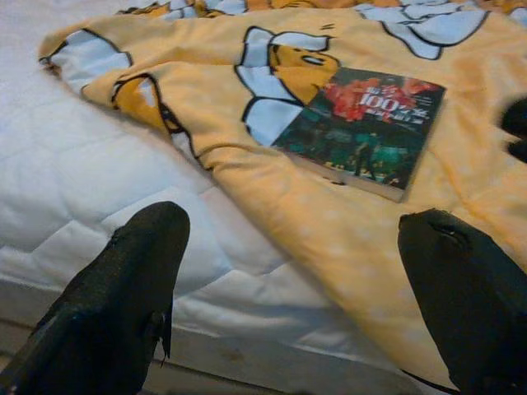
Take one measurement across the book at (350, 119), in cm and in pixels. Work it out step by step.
Real span ≈ 13.6 cm
Opposite edges: (309, 104), (423, 147)
Apparent span = √((423 − 309)² + (147 − 104)²) = 122 px
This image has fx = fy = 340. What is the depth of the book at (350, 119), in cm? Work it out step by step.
Depth = focal length × real span / apparent span = 340 × 13.6 / 122 = 37.9 cm
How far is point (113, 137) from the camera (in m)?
0.39
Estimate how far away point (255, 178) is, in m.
0.30
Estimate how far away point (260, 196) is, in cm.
29.5
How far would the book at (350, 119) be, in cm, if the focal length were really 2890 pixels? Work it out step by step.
Depth = focal length × real span / apparent span = 2890 × 13.6 / 122 = 322.2 cm
